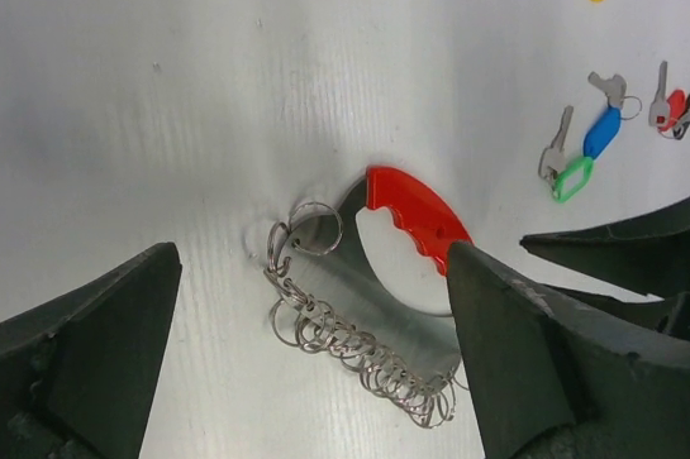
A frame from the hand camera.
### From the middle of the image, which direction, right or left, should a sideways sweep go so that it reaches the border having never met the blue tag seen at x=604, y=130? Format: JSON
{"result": "left"}

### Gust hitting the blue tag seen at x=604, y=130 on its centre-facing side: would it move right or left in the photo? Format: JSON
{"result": "right"}

